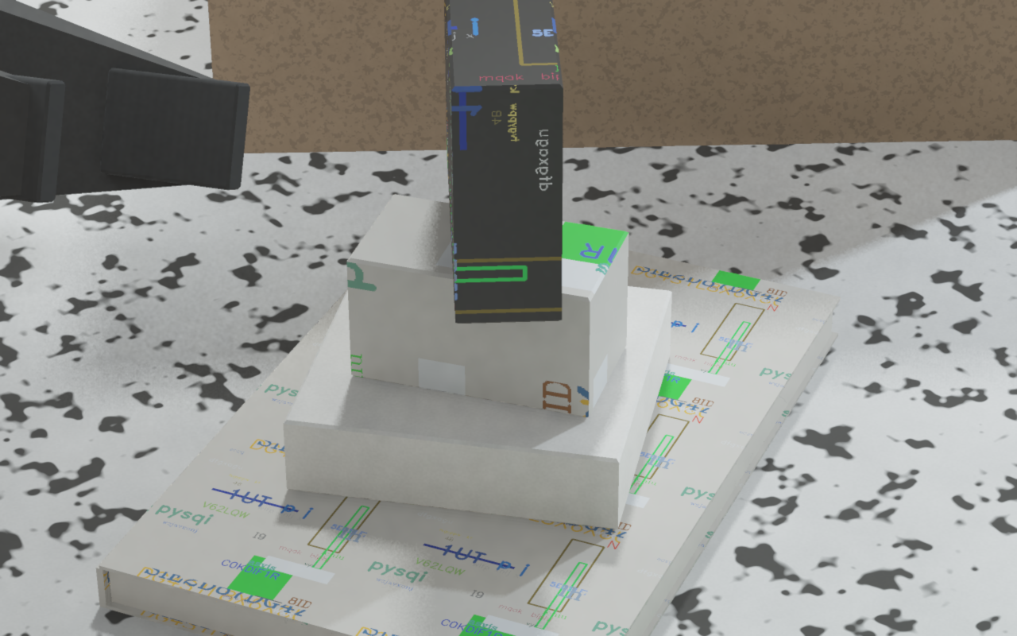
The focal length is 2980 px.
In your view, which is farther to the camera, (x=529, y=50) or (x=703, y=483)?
(x=703, y=483)

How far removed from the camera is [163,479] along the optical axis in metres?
0.810

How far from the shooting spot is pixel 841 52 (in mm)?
947

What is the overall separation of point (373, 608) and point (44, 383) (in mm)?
157

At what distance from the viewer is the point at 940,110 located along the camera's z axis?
0.960 m

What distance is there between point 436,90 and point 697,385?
0.570 feet

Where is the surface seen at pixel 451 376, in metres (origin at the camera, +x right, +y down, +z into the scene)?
(-0.015, 0.015, 0.777)

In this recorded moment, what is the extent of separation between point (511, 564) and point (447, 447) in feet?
0.113

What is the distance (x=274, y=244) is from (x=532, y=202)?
20.7cm

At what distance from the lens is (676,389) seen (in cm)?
82.1

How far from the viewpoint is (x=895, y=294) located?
88.8 cm

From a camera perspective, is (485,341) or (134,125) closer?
(134,125)

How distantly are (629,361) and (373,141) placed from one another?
19.6 centimetres

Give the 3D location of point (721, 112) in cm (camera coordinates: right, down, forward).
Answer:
(6.8, -6.6, 95.8)

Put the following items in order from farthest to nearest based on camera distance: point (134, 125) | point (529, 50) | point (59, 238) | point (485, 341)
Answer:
point (59, 238)
point (485, 341)
point (529, 50)
point (134, 125)

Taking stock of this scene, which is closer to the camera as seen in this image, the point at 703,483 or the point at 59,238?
the point at 703,483

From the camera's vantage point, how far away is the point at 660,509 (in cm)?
77.5

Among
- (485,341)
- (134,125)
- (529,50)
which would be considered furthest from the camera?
(485,341)

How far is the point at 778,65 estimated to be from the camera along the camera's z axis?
949mm

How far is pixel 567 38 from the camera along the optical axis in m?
0.942

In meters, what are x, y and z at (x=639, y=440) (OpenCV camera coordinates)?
(0.035, 0.032, 0.789)

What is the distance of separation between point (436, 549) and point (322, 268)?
0.537 ft

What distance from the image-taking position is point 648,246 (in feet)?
2.991
